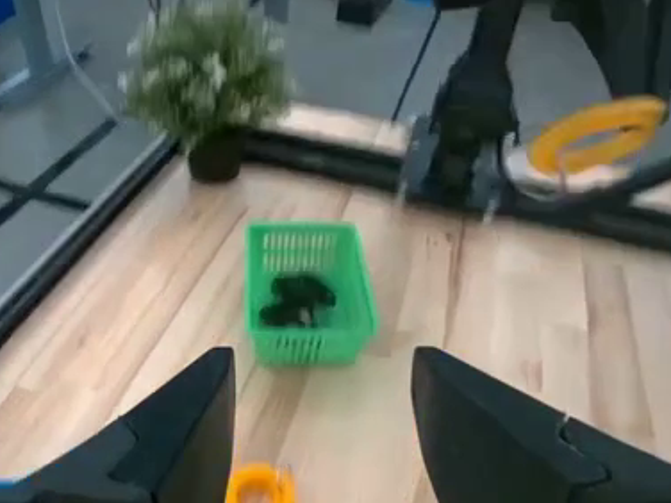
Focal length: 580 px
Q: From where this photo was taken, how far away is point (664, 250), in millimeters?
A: 730 mm from the camera.
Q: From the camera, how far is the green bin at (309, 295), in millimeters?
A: I'd say 578 mm.
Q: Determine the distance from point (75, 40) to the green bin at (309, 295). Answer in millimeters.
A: 3012 mm or so.
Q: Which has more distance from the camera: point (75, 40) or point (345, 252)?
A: Point (75, 40) is further.
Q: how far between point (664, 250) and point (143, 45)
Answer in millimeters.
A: Best guess: 648 mm.
